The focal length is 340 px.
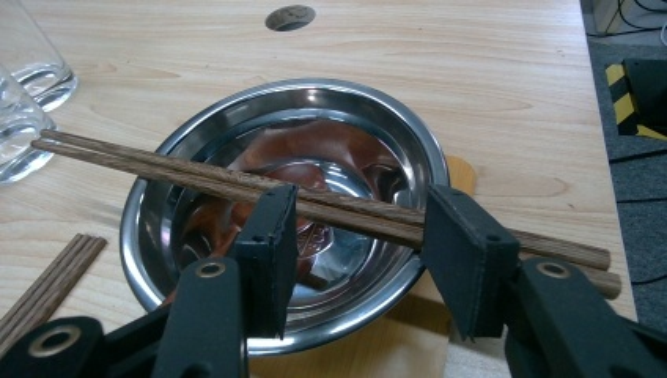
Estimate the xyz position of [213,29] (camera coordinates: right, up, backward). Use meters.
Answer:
(-0.118, 0.158, -0.337)

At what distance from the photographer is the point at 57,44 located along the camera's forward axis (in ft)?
1.18

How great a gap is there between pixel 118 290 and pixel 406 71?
0.23 m

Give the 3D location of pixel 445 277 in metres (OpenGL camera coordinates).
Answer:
(0.028, -0.022, -0.084)

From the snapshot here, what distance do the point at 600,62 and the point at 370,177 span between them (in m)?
1.37

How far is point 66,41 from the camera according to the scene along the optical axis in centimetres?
36.1

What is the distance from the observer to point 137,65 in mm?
313

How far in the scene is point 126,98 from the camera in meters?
0.28

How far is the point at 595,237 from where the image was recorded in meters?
0.16

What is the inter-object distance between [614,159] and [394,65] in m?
0.95

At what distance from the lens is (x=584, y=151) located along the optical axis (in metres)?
0.19

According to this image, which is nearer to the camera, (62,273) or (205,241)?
(205,241)

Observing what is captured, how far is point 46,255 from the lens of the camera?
0.20 meters

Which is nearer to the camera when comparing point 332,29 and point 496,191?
point 496,191

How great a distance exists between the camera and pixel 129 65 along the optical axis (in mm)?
315

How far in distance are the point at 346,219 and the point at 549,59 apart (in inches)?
8.95

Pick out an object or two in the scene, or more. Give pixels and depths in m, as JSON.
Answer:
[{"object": "steel bowl", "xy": [350, 273], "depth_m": 0.160}, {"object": "dark red spoon", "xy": [307, 169], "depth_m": 0.186}]

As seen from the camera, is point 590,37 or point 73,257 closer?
point 73,257
